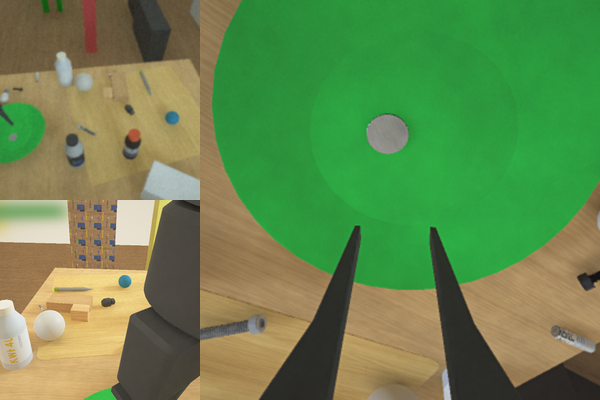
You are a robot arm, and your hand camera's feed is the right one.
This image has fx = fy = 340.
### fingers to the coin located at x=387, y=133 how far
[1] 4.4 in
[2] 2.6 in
[2] 2.6 in

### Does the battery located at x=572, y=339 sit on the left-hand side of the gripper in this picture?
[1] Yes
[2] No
[2] No

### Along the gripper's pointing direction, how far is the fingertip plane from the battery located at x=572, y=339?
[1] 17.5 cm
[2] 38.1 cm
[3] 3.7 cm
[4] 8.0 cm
[4] 8.0 cm

